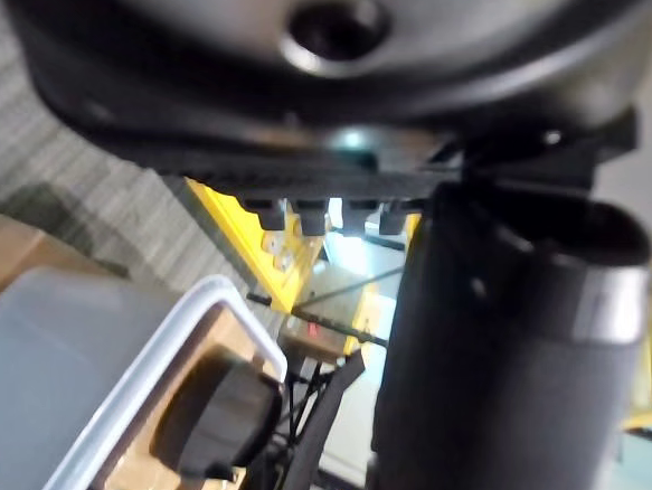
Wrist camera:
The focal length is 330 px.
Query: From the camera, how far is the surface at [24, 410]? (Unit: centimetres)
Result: 38.6 centimetres, roughly.
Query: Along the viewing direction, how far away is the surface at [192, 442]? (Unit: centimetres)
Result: 41.9 centimetres or so.
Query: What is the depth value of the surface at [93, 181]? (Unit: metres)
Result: Approximately 0.829 metres.
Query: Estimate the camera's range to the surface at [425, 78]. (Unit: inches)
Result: Roughly 1.8 inches.
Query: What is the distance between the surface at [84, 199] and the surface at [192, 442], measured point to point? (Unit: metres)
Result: I'd say 0.670 metres.
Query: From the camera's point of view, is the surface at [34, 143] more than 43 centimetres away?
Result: Yes.
